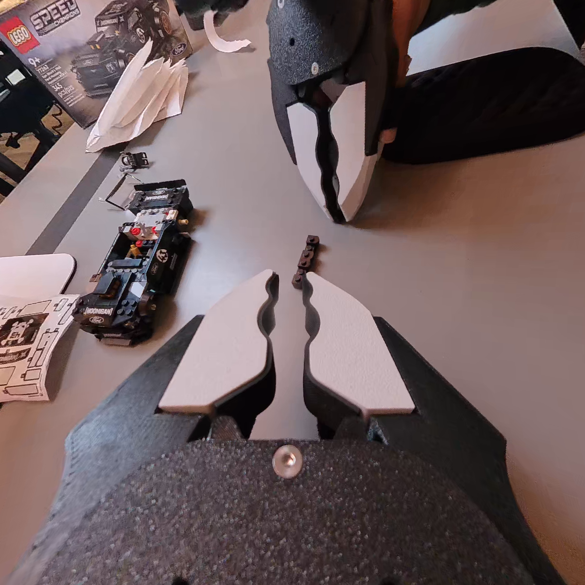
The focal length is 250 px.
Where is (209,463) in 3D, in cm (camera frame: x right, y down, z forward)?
(-1.6, 3.4, 4.8)

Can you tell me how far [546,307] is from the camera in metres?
0.157

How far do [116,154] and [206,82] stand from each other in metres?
0.199

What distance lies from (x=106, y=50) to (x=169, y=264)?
1.497 ft

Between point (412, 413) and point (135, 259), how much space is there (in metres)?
0.245

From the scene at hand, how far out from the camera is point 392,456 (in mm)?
50

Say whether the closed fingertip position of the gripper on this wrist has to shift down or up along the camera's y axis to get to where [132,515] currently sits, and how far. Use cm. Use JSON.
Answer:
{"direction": "down", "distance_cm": 4.7}

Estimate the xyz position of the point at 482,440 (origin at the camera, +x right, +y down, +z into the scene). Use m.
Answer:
(0.044, 0.034, 0.057)

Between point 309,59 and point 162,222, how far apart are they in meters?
0.182

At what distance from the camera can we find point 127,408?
62 millimetres

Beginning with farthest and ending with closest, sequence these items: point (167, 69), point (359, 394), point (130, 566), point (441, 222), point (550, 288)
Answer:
point (167, 69)
point (441, 222)
point (550, 288)
point (359, 394)
point (130, 566)

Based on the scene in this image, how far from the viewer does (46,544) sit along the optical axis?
0.041 m

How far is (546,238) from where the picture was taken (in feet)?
0.578

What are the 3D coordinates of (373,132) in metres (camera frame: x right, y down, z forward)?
(0.053, -0.105, 0.160)

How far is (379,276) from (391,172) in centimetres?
11.7

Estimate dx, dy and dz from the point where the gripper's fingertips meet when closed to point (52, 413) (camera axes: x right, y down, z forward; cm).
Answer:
(-19.6, 10.9, 5.8)

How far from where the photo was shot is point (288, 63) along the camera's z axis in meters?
0.167

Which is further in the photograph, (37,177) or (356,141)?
(37,177)

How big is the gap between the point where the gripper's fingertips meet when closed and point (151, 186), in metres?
0.221

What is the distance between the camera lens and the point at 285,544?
0.129 ft

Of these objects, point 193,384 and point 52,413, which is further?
point 52,413

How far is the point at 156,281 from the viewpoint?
0.718ft

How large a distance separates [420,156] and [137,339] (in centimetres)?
30.4

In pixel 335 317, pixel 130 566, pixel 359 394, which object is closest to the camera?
pixel 130 566

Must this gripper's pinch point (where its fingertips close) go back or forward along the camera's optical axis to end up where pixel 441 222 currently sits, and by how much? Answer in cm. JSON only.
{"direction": "forward", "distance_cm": 5.8}

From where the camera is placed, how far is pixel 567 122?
201 mm
